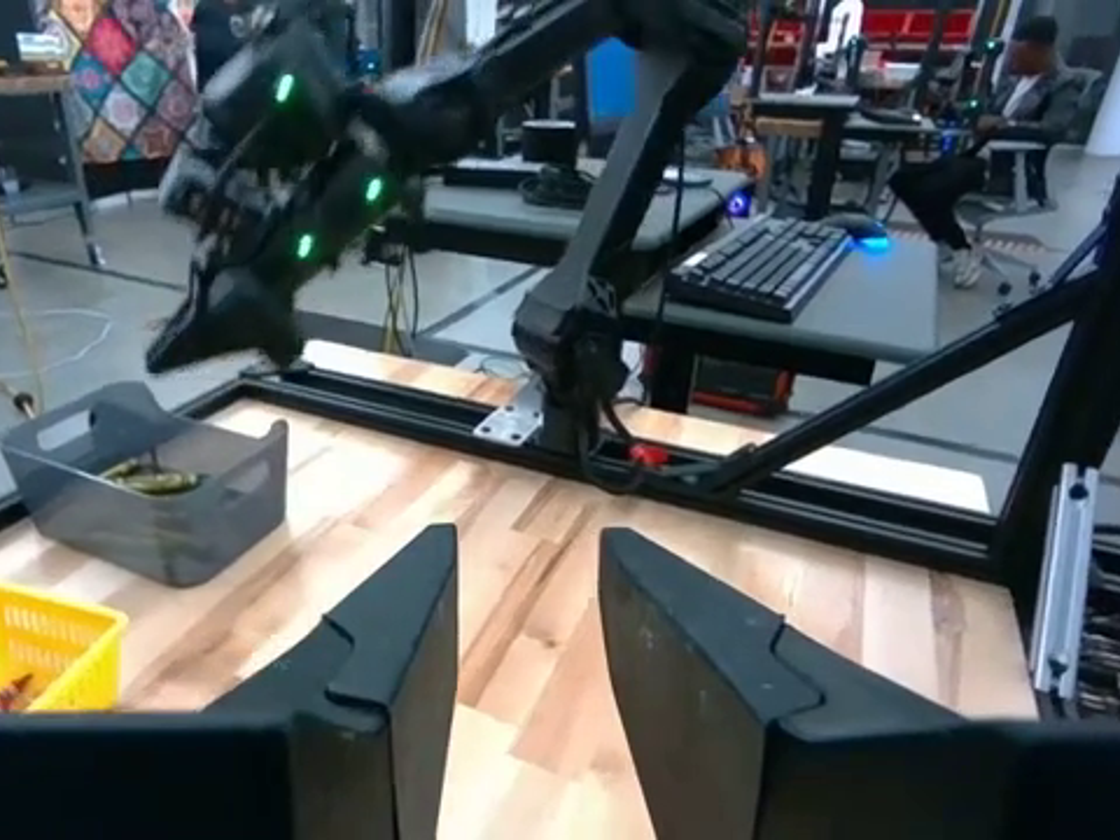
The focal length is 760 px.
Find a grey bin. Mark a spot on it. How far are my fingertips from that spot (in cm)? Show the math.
Where the fingertips would meet: at (534, 559), depth ≈ 11.0 cm
Grey bin: at (180, 535), depth ≈ 52.3 cm
Forward = object depth - fingertip depth = 52.3 - 11.0 = 41.3 cm
Right of the fingertips ≈ -20.6 cm
Down from the fingertips ≈ 5.6 cm
Distance = √(forward² + right² + down²) = √(41.3² + (-20.6)² + 5.6²) = 46.5 cm
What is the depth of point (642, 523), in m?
0.63
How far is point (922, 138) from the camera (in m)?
3.38
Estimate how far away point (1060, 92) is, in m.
3.48
